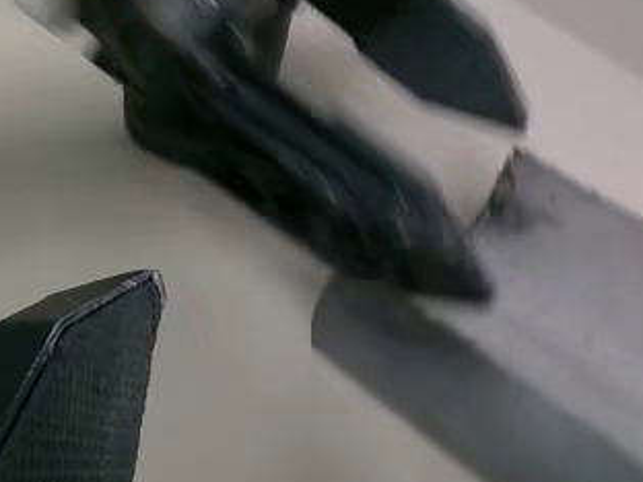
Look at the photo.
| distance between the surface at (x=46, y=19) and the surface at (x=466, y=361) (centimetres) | 13.7 |
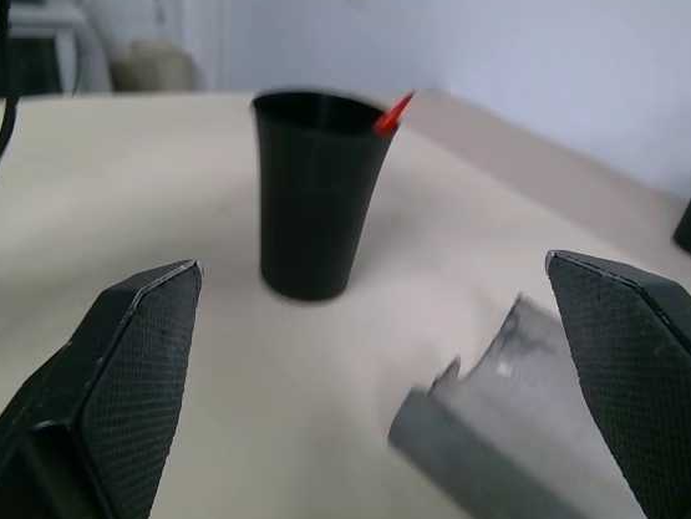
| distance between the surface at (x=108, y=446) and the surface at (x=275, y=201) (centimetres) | 21.3 |
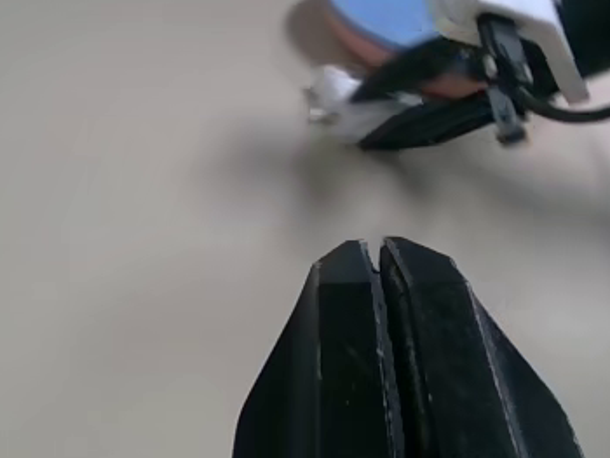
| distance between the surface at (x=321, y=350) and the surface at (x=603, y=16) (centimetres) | 28.5 |
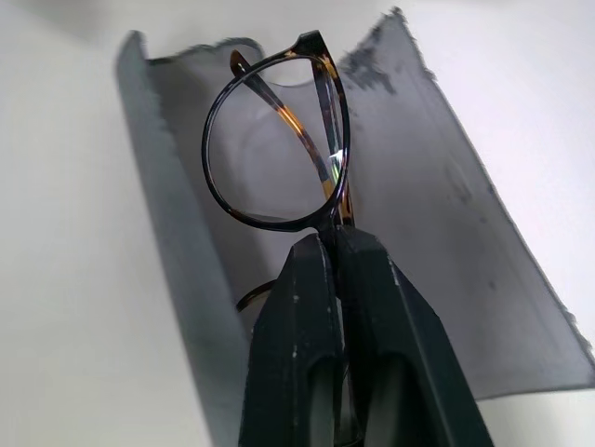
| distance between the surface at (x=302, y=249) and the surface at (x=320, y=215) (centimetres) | 2.2 |
